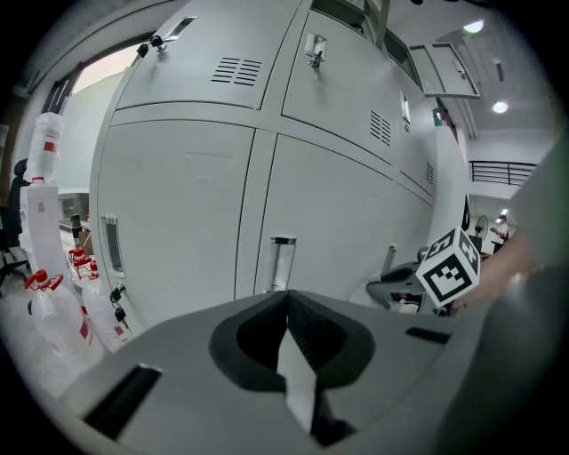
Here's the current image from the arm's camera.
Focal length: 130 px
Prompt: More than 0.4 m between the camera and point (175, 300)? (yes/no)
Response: no

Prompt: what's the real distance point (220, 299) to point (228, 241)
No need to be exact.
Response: 0.11 m

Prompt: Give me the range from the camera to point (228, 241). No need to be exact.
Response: 0.18 m

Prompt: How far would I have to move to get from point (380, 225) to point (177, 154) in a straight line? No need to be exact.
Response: 0.38 m

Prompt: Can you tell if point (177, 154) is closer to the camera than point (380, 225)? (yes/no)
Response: yes

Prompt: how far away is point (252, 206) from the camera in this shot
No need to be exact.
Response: 0.18 m

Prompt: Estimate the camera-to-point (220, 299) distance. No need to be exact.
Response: 0.19 m

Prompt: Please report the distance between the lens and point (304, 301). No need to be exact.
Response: 0.09 m

